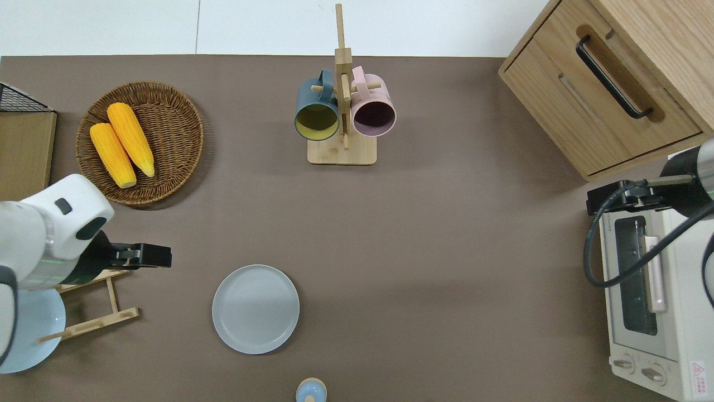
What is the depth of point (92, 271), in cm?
46.2
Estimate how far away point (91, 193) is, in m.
0.421
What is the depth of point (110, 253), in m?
0.482
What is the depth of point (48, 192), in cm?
41.5
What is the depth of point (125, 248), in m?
0.505
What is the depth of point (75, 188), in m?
0.420
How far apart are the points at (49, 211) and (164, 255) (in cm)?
15.9
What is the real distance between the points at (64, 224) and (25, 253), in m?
0.045
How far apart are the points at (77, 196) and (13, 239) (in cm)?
7.5
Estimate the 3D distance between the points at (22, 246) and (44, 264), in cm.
3.2
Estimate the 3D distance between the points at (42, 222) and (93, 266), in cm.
9.0
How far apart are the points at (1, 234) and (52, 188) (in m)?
0.089
